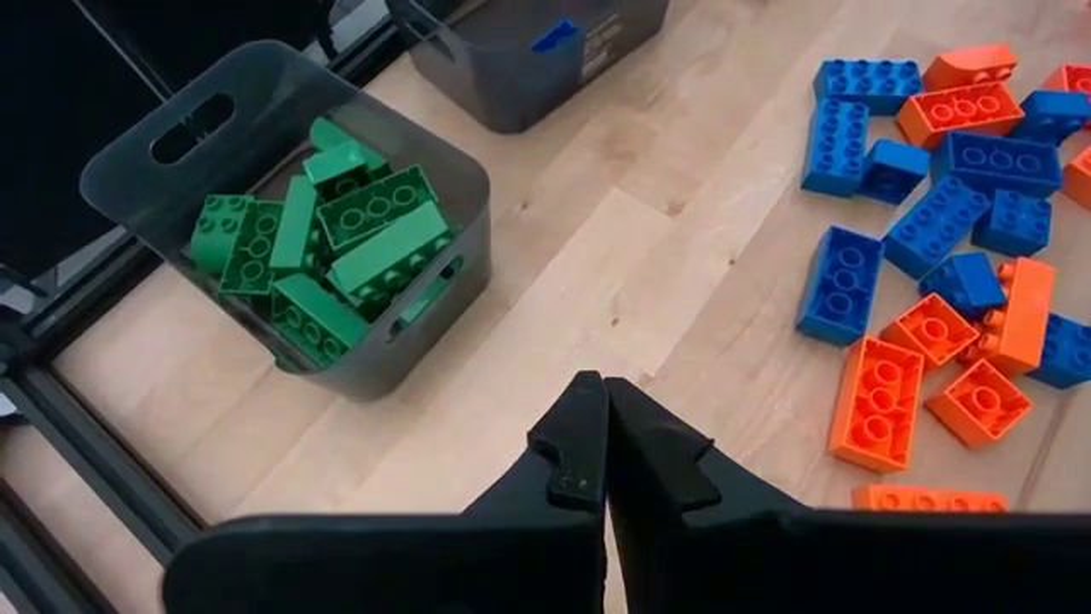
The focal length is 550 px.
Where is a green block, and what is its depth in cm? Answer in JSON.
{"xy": [316, 321], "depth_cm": 30.6}
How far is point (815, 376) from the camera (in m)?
0.313
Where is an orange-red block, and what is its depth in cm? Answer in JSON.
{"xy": [979, 406], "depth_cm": 28.4}
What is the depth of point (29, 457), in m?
0.310
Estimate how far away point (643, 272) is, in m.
0.345
